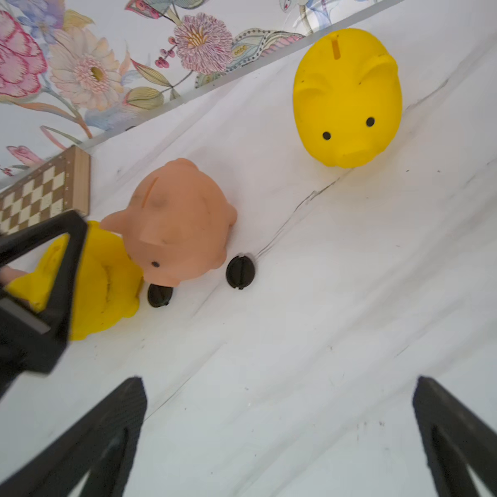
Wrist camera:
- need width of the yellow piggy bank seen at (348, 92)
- 0.088 m
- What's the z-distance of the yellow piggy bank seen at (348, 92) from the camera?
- 0.223 m
